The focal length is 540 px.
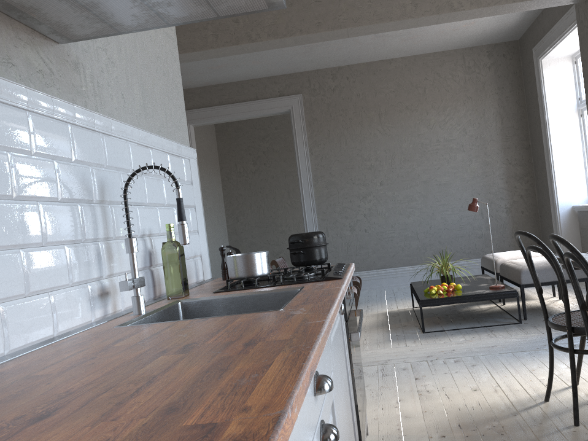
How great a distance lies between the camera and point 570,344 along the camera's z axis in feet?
8.11

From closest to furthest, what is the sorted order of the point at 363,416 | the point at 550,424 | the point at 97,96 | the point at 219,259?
the point at 97,96
the point at 363,416
the point at 550,424
the point at 219,259

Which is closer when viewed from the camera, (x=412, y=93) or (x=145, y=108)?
(x=145, y=108)

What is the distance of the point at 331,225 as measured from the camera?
796cm

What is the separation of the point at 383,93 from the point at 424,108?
0.63 m

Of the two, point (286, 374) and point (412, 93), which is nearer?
point (286, 374)

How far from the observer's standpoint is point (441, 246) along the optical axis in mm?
7729

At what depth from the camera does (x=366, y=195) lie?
7.89m

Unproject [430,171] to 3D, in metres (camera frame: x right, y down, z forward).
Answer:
(1.97, -0.71, 7.75)

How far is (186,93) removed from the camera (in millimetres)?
8276

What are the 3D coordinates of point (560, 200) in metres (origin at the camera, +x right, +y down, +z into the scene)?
(3.34, -0.25, 6.67)

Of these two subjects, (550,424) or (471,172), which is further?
(471,172)

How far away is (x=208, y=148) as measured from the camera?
1011 cm

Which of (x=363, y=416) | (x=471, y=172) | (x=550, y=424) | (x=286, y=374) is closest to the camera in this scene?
(x=286, y=374)

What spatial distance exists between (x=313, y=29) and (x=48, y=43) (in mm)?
3592

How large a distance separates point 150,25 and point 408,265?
21.7 ft

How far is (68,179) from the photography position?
1.60m

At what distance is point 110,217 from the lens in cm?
182

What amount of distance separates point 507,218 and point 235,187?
5.17m

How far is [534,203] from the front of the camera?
7.53 m

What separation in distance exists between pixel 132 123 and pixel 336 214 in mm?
5905

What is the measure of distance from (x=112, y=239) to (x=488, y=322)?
389 centimetres

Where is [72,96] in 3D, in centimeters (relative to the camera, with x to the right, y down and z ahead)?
(-70, -39, 177)
